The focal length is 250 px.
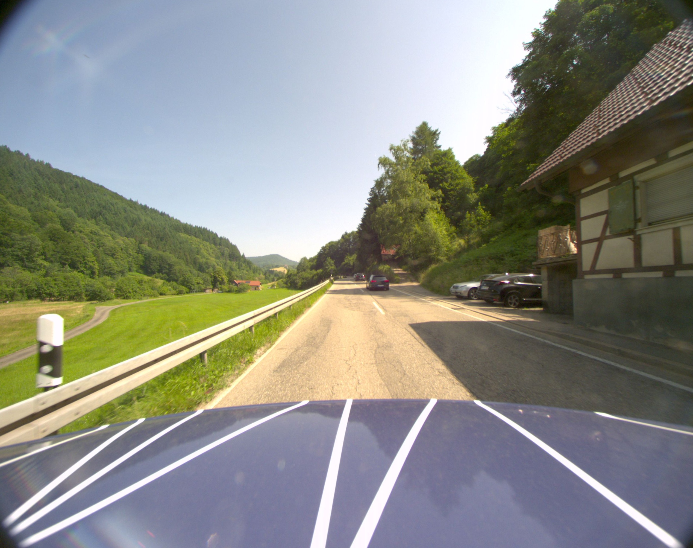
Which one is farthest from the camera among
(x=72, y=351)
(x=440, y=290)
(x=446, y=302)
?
(x=72, y=351)

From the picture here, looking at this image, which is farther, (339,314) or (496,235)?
(496,235)

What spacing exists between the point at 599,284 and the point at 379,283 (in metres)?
14.6

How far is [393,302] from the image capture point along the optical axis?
14.7 m

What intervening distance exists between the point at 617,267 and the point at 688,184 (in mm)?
1768

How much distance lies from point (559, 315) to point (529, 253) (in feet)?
27.8

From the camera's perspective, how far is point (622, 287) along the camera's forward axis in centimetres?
519

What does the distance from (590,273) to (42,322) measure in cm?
8723

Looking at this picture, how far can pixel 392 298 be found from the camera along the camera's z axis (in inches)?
668

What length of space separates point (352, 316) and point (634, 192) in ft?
27.3

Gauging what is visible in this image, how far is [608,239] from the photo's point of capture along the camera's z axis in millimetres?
5526

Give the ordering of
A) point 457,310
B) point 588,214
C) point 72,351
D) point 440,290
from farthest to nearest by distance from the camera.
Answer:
point 72,351 → point 440,290 → point 457,310 → point 588,214

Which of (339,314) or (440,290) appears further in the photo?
(440,290)

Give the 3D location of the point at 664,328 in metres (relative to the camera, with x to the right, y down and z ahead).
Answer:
(5.82, 0.99, 4.44)

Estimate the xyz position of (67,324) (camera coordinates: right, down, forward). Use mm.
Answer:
(-58146, 10548, 53014)

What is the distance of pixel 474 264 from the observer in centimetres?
1813

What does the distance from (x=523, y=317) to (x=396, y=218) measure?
30.9 meters

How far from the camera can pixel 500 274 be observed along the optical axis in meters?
15.7

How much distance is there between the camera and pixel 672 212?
4464 millimetres

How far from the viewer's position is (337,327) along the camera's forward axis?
7927 mm

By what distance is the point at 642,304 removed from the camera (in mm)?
4795

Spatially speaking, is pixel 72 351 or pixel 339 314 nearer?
pixel 339 314

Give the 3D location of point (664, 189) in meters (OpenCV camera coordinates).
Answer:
(6.00, -1.58, 4.59)
